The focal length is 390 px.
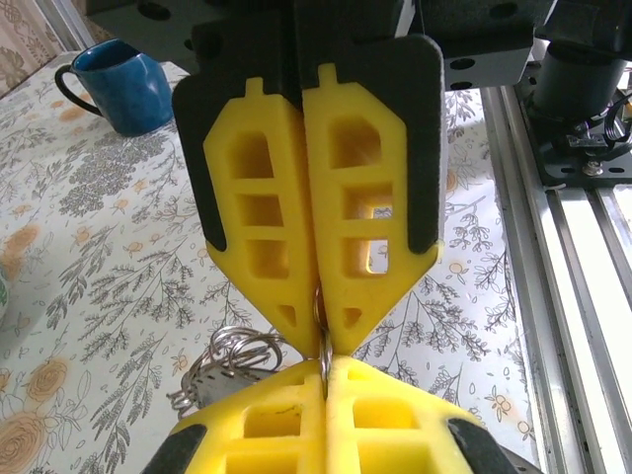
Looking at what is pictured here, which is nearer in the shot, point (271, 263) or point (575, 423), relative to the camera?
point (271, 263)

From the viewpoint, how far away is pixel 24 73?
0.65 metres

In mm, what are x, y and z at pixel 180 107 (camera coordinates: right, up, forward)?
(-31, 29, 84)

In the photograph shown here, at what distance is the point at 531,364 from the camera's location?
0.23 m

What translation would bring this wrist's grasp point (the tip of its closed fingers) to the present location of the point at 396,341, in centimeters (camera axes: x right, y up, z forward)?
(4.8, -3.3, 15.5)

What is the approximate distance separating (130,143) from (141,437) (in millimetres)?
346

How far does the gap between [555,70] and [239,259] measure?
35.1cm

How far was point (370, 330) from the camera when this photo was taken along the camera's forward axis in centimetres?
8.8

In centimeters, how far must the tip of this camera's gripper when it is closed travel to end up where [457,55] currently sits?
9.0

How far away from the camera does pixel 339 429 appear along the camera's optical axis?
0.06m

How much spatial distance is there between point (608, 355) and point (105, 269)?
372 millimetres

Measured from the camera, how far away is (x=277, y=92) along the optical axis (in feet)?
0.25

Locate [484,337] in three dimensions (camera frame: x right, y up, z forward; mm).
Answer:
(104, -63, 242)

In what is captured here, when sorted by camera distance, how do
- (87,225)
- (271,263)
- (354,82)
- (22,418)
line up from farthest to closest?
(87,225)
(22,418)
(271,263)
(354,82)

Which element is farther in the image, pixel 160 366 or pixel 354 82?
pixel 160 366

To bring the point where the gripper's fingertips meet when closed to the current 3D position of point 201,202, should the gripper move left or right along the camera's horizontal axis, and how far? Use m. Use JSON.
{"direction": "left", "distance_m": 0.029}

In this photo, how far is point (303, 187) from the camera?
8.5 centimetres

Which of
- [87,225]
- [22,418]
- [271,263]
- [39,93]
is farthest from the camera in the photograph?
[39,93]

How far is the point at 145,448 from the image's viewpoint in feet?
0.74

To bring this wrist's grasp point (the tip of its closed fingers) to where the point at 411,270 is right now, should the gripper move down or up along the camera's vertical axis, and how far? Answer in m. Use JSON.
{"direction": "up", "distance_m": 0.028}

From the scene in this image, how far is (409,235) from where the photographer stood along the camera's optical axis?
7.8 cm

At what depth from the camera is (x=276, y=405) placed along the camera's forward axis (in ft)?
0.24

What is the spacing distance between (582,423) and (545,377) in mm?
27

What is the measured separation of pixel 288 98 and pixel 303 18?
0.049 ft

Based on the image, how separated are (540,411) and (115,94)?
1.561 feet

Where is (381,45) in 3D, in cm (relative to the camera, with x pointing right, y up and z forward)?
(1.1, 3.4, 6.8)

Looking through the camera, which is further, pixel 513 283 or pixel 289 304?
pixel 513 283
